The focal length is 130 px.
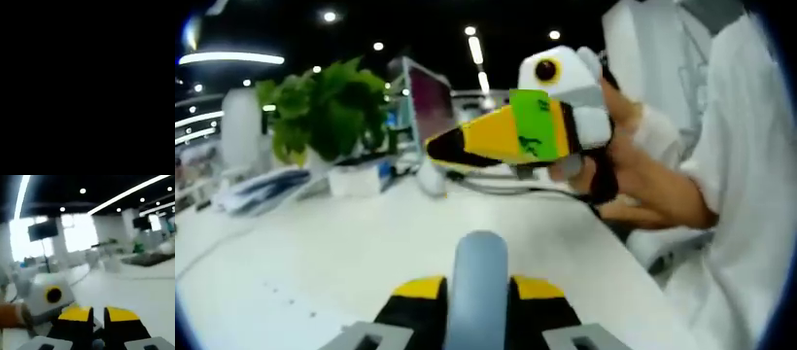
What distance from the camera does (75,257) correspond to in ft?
15.889

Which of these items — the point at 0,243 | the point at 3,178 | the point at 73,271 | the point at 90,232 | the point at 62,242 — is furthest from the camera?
the point at 90,232

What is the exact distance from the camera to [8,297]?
56.8cm

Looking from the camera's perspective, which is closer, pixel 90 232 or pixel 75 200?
pixel 75 200

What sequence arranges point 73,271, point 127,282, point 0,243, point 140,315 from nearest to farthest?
point 140,315
point 127,282
point 73,271
point 0,243

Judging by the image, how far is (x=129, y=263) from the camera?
0.811m

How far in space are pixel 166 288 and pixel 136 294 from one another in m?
0.089

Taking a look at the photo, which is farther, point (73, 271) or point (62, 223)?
point (62, 223)

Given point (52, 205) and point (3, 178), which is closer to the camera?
point (3, 178)

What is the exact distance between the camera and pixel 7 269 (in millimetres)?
3672

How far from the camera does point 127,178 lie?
10.734 feet

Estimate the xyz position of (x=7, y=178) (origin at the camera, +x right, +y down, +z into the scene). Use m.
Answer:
(-1.849, -1.797, 2.089)

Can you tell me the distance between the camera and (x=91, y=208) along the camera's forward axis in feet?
17.590

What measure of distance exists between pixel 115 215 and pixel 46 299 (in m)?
6.180

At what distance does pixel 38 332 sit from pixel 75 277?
623 millimetres

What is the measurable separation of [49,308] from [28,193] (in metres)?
4.011

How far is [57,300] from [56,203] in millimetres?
4573

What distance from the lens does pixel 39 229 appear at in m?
2.292

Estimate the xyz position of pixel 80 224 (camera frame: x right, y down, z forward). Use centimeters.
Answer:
(-28.5, -155.4, 518.8)

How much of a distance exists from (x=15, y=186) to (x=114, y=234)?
4.424 meters

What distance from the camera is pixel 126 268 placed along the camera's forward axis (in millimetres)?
718

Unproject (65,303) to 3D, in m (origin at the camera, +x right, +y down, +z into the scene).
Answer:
(-0.032, 0.060, 0.185)

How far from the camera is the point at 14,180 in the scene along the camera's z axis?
7.479 ft
